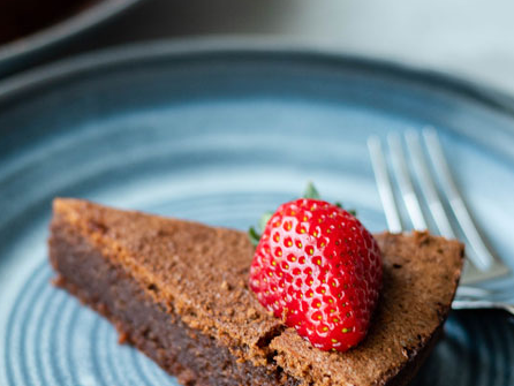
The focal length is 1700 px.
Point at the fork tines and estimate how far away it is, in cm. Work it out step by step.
Location: (424, 190)
Edge pixels: (378, 136), (486, 266)
Size in the image = sqrt((486 - 378)^2 + (266 - 136)^2) = 169 px
Physical size: about 5.1 cm
Depth = focal length * physical size / size in the image = 1700 * 5.1 / 169 = 51.3 cm
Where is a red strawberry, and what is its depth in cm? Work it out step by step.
Location: (318, 272)
Edge pixels: (288, 202), (350, 347)
Size in the image = sqrt((350 - 288)^2 + (347 - 202)^2) = 158 px
Physical size: about 4.1 cm
Depth = focal length * physical size / size in the image = 1700 * 4.1 / 158 = 44.1 cm
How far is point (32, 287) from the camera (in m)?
0.49
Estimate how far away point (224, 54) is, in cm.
54.6
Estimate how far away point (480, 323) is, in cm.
47.2
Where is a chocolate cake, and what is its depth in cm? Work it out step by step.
Location: (240, 337)
Edge pixels: (53, 258), (416, 371)
Size in the image = sqrt((416 - 53)^2 + (371 - 258)^2) = 380 px
Physical size: about 10.2 cm
Depth = focal length * physical size / size in the image = 1700 * 10.2 / 380 = 45.6 cm
